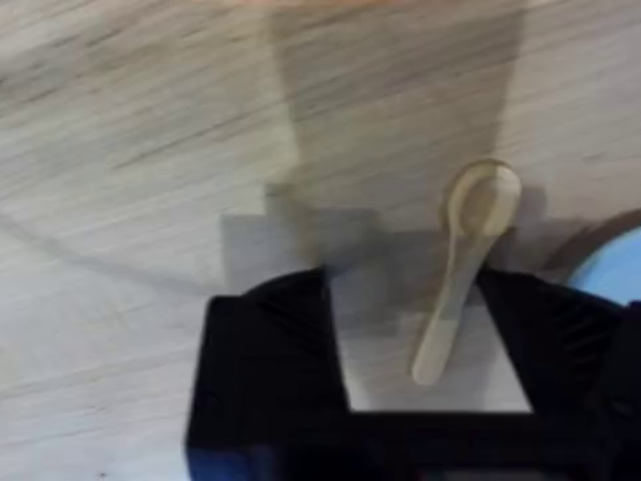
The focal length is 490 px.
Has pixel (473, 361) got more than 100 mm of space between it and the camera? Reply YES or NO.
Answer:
YES
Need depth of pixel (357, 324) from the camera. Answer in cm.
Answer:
22.2 cm
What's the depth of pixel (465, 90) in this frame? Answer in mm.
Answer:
172 mm
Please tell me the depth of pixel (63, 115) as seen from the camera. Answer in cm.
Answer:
16.8 cm
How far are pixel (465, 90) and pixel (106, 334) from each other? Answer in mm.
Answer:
182 mm
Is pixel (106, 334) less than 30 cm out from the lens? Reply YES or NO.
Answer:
YES
